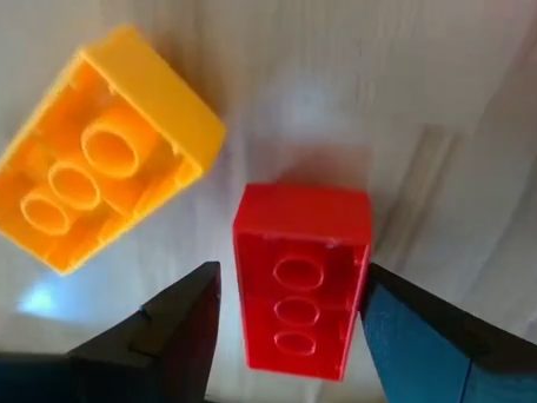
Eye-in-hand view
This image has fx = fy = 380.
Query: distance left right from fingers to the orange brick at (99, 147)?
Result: 1.8 inches left.
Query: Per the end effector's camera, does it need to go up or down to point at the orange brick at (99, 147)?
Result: Up.
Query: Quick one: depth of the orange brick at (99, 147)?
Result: 3.2 inches.
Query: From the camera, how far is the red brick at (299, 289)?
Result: 3.8 inches.
